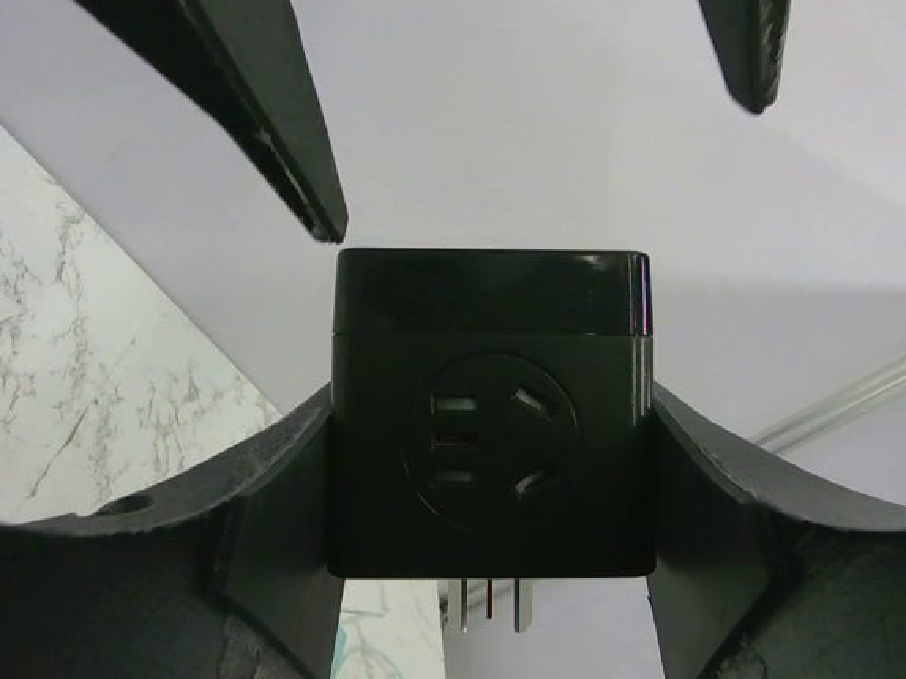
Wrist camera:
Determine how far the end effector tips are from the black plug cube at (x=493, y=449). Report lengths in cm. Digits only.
4.1
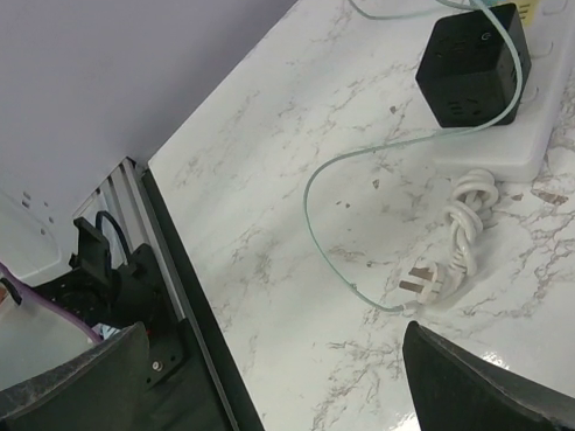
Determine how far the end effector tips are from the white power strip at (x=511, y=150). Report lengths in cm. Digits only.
28.1
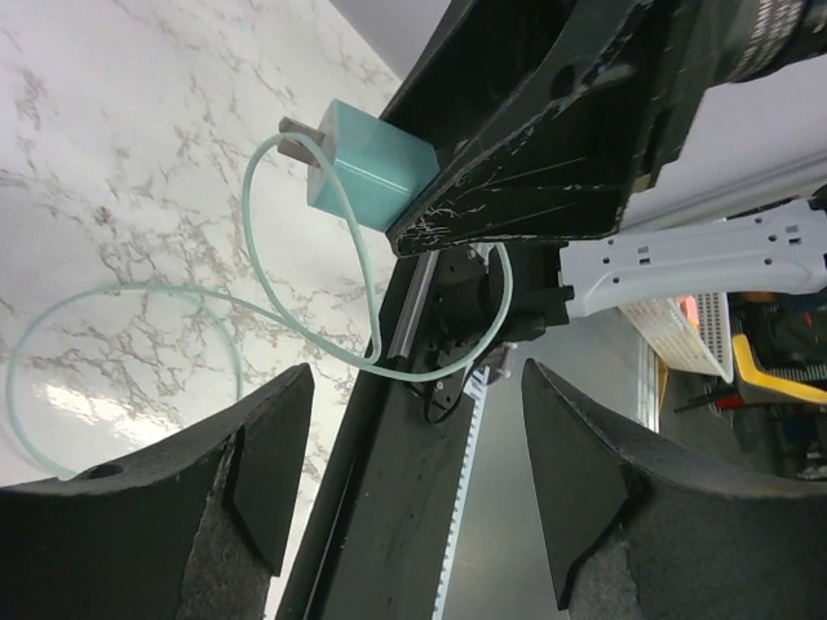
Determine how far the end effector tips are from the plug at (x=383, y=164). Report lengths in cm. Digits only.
7.1
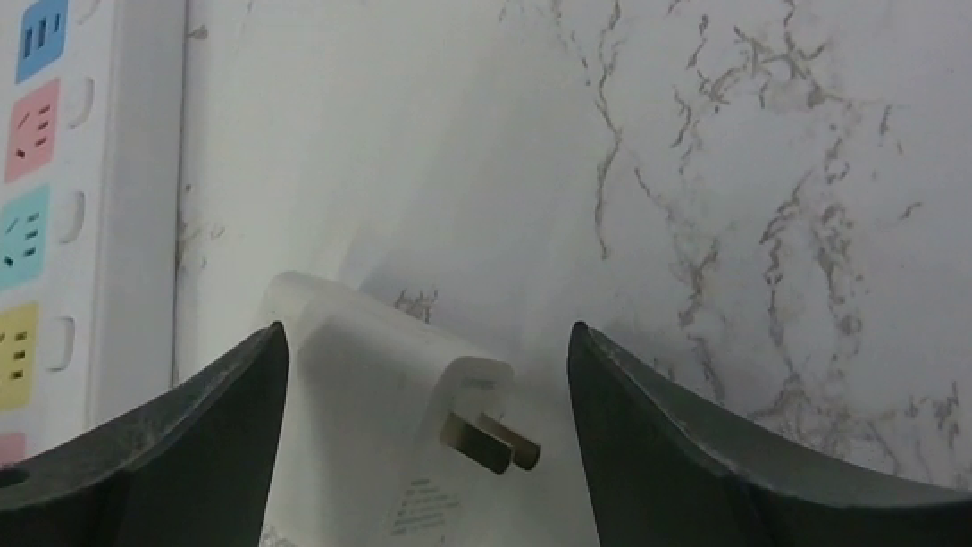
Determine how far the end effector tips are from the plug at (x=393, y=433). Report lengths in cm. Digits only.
2.0
